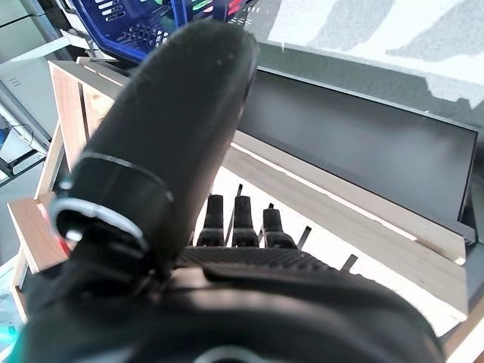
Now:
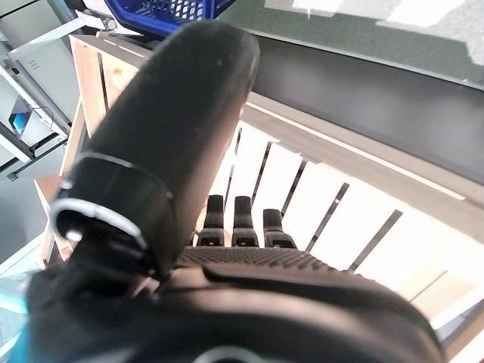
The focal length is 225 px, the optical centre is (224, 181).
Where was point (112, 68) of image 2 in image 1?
[91, 93]
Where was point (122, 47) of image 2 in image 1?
[102, 74]
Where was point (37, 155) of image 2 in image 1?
[15, 172]
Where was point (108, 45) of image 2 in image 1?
[87, 72]
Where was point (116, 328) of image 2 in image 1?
on the gripper
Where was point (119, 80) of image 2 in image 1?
[98, 104]
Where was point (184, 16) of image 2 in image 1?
hidden
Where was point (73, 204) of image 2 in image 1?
on the gripper
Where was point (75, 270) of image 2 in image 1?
on the gripper
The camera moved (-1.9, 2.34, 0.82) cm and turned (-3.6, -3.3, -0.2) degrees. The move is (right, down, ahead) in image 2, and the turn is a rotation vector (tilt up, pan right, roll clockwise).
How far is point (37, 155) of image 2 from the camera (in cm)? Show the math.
In image 1: (15, 172)
Lens distortion: small
Corrected for the turn = (15, 172) rotated by (3.6, 3.3, 0.2) degrees = (37, 158)
Parallax in y = 158 - 155 = 3 px, too small to triangulate
Depth by eye ~ 177.8 cm
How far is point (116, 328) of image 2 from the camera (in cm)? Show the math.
In image 1: it moves with the camera, so can't triangulate
Depth by eye ~ 4.2 cm
